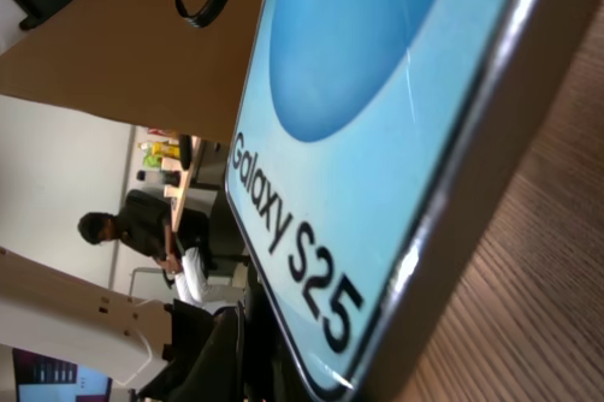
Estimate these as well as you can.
From the wrist camera's point of view, how high or low is the cyan phone relative to the gripper's aim in centimetres? Digits only. Count up as positive.
6.6
How far apart sideways are the gripper tips and the cyan phone, and in what direction in centimetres? Digits only. Count right as positive.
1.5
Say the depth of the cyan phone. Answer in centimetres. Digits only.
3.8
